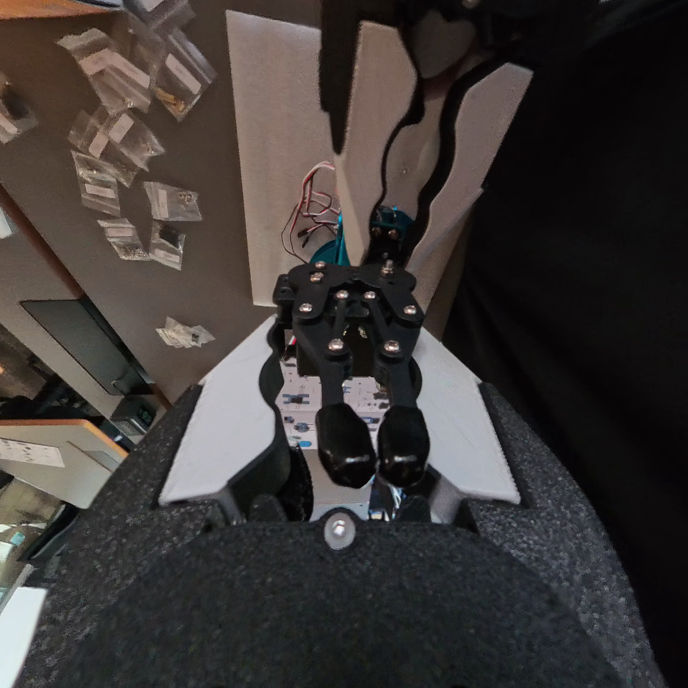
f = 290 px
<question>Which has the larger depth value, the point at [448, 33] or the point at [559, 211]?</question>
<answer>the point at [559, 211]</answer>
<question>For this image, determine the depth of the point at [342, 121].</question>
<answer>117 millimeters</answer>
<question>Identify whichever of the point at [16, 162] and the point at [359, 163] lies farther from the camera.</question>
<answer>the point at [16, 162]</answer>
